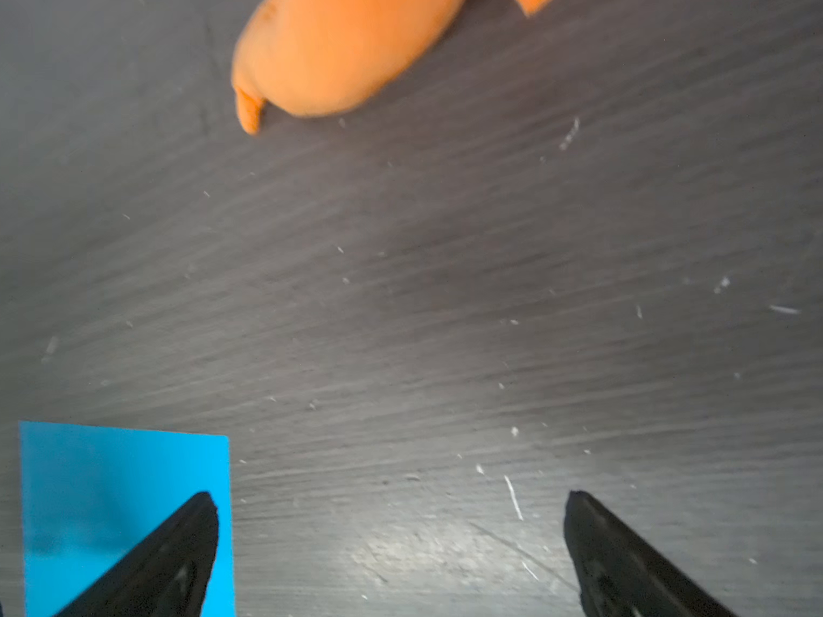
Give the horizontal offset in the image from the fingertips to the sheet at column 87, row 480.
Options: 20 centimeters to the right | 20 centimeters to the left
20 centimeters to the left
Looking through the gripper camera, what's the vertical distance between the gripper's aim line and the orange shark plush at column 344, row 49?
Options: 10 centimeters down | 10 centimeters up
10 centimeters up
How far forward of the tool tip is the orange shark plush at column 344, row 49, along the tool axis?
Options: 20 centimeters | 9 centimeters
9 centimeters
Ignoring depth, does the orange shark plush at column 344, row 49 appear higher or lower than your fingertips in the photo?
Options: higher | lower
higher
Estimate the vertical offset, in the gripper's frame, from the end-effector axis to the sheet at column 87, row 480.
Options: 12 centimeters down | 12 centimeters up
12 centimeters down
